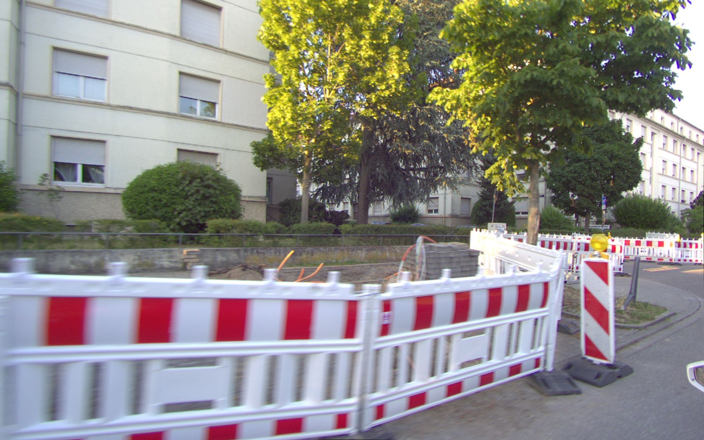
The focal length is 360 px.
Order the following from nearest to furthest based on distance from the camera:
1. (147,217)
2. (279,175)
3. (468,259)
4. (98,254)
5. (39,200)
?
(468,259) → (98,254) → (147,217) → (39,200) → (279,175)

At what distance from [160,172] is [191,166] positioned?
0.88m

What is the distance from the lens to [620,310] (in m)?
6.17

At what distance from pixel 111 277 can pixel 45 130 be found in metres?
9.32

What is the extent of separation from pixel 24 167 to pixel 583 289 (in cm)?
1629

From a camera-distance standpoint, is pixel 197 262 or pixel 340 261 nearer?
pixel 197 262

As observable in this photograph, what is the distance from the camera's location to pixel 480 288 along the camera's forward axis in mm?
7557

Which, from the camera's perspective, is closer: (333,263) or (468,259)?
(468,259)

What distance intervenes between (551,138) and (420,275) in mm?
4260

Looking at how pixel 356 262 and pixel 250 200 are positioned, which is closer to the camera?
pixel 356 262

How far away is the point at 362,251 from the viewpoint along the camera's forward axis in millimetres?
11097

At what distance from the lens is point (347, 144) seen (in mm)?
12720

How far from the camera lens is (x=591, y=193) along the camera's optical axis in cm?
2437

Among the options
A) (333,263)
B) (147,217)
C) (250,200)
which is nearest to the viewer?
(147,217)

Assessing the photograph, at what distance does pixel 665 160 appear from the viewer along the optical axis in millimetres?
46458

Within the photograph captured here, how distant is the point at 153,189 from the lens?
9649mm

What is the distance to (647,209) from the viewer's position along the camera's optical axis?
3137 centimetres

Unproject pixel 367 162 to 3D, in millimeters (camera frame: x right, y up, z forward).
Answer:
(592, 2550, 16035)

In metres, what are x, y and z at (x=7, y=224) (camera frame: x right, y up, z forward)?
(-6.78, -0.03, 7.05)

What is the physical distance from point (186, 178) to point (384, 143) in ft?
30.3

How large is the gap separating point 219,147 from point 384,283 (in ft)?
36.3

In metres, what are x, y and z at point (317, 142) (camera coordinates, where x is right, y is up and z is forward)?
(-1.21, 2.55, 11.88)

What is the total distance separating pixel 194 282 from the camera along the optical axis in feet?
21.6
